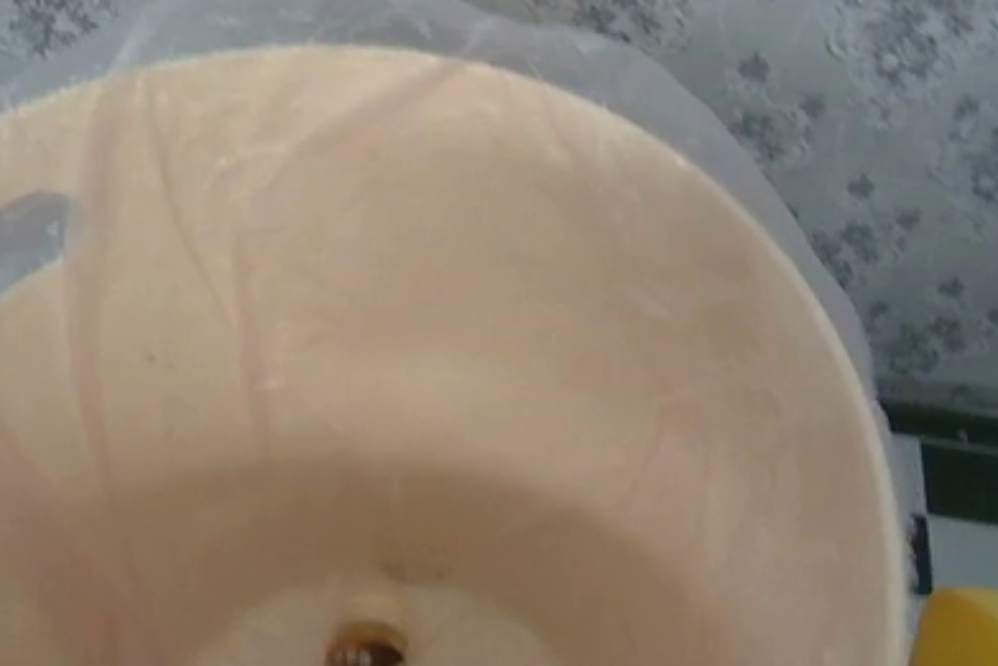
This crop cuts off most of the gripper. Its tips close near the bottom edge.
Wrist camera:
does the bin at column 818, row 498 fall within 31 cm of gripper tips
Yes
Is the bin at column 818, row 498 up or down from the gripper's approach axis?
Down
